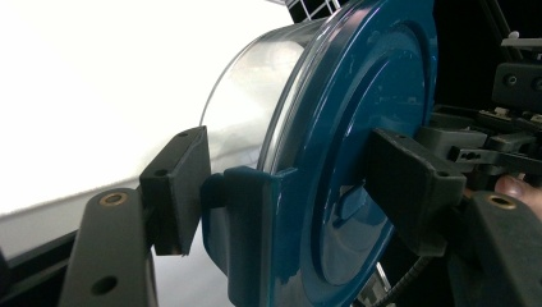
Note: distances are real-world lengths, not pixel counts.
How far do you reckon the point at [419, 87] is from the point at [170, 201]?

14.5 cm.

How far is the point at [541, 141] away from the lid seen at [358, 147]?

15.9 cm.

What's the camera depth reading for the point at [460, 211]?

7.3 cm.

